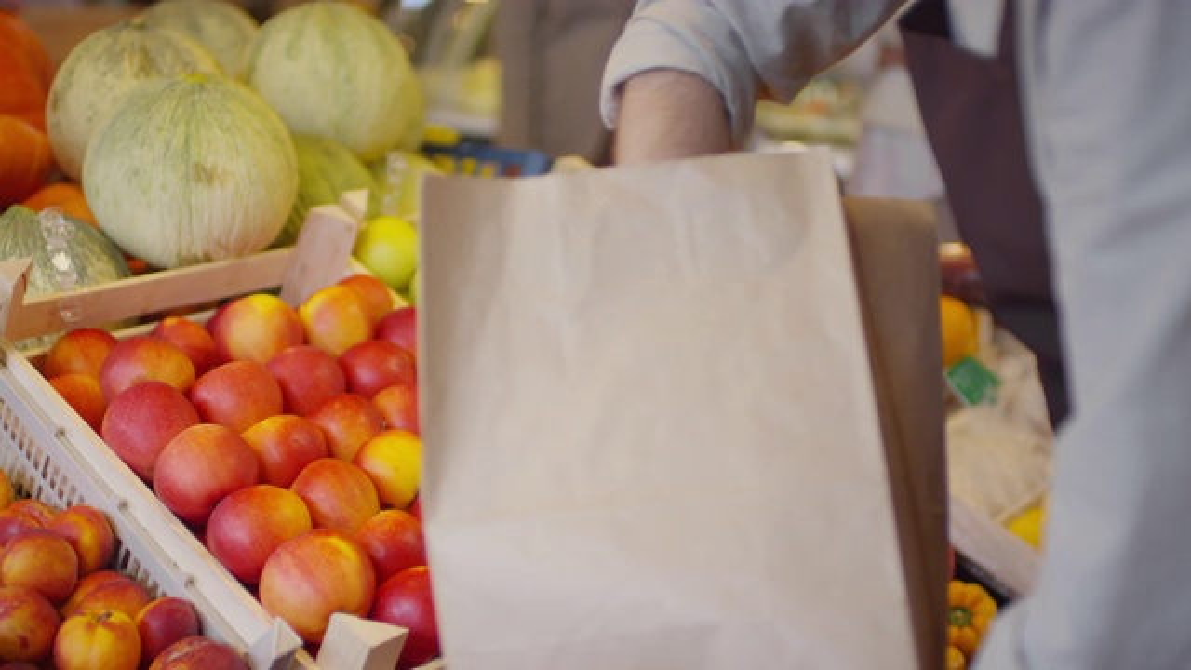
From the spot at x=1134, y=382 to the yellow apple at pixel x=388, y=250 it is 84.5cm.
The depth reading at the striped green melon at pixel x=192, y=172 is 140.1cm.
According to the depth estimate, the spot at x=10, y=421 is 126.7cm from the camera.
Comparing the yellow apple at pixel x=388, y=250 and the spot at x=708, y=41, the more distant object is the yellow apple at pixel x=388, y=250.
